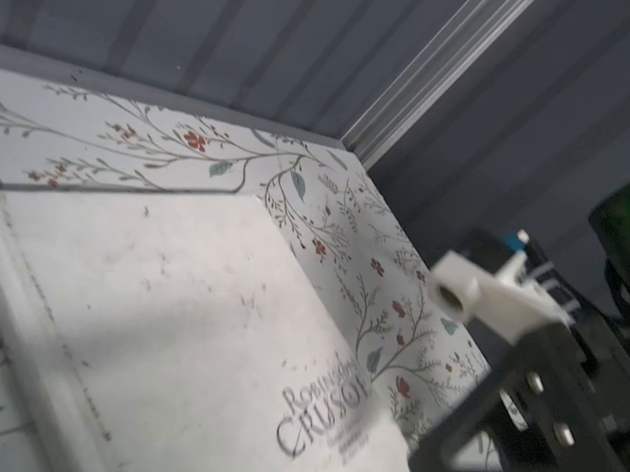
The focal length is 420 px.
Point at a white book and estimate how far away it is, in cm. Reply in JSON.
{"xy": [205, 406], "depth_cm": 16.3}
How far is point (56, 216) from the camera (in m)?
0.169
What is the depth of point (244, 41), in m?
0.327
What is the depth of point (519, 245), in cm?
22.2
